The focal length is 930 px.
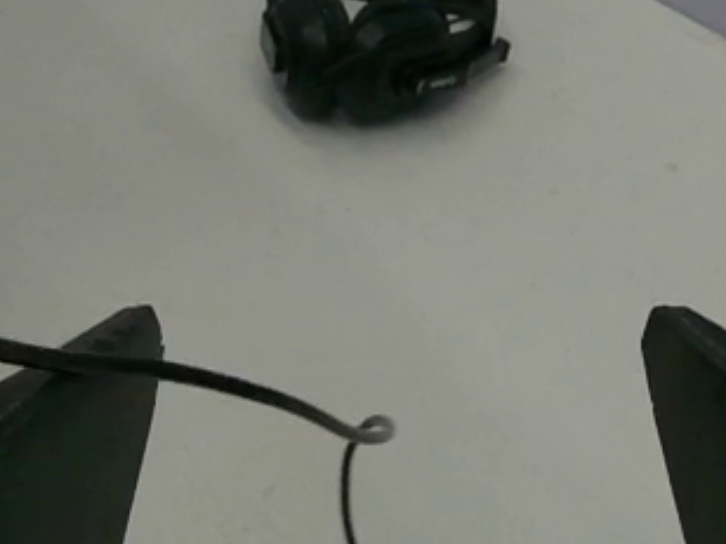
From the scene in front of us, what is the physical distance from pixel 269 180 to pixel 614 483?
10.41 inches

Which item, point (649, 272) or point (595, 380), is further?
point (649, 272)

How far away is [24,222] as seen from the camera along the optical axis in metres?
0.529

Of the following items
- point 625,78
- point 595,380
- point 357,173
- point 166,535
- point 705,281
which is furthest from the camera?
point 625,78

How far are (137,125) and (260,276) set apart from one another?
15.7 centimetres

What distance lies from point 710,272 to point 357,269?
19.9 cm

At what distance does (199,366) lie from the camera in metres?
0.462

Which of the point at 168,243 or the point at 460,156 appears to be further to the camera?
the point at 460,156

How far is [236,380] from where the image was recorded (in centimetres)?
44.8

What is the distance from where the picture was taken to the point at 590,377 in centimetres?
46.2

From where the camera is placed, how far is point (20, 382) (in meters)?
0.115

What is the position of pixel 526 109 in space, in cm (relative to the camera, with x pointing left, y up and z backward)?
(-11.1, 11.0, -61.6)

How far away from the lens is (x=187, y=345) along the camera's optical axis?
471 millimetres

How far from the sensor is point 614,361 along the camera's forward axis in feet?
1.540

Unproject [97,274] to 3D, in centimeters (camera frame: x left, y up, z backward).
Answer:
(14.0, 0.0, -50.2)

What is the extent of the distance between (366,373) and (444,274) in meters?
0.079

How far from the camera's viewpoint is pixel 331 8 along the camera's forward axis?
57.0 cm
